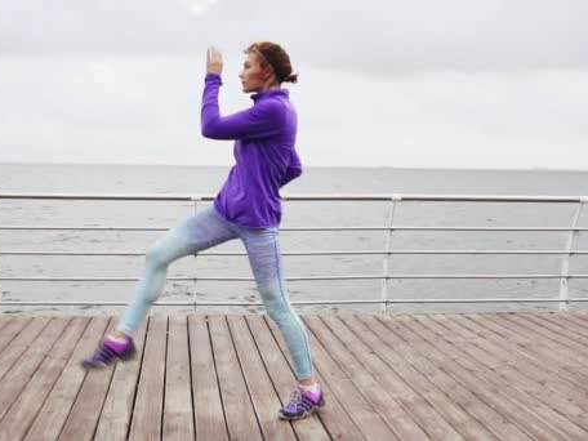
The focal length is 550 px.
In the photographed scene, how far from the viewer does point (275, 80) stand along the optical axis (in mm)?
2249

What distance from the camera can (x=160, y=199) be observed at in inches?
161

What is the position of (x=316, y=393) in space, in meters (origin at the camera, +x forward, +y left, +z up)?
(2.51, -0.10, -0.79)

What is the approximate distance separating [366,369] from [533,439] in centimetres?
100

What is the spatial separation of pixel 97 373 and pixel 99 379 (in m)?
0.11

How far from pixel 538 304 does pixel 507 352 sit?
14905mm

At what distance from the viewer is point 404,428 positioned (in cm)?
245

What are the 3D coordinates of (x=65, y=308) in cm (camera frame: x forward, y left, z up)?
(1356, 573, -221)

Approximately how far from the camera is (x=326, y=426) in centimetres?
243

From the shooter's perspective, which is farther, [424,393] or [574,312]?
[574,312]

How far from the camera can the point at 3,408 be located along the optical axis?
2440mm

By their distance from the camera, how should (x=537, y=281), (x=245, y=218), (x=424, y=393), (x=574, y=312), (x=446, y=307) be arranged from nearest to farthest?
(x=245, y=218) → (x=424, y=393) → (x=574, y=312) → (x=446, y=307) → (x=537, y=281)

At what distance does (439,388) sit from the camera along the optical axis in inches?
116

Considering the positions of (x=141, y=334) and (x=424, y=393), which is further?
(x=141, y=334)

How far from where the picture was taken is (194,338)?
11.9 feet

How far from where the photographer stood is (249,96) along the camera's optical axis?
7.51ft

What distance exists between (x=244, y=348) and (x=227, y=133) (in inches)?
69.3

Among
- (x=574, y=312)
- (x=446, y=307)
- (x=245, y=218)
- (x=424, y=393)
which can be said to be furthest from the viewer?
(x=446, y=307)

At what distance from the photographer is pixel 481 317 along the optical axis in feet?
15.0

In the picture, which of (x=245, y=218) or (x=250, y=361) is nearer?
(x=245, y=218)

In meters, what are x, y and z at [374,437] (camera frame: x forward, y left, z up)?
(2.34, -0.34, -0.92)

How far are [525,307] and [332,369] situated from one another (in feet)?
49.4

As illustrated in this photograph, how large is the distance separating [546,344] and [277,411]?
2.23 m
